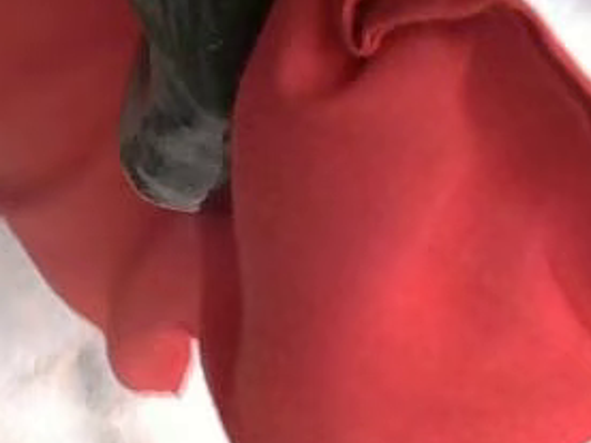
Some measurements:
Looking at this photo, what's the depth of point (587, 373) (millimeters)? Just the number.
68
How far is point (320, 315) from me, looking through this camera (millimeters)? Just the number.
68
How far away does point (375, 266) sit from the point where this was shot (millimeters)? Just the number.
64
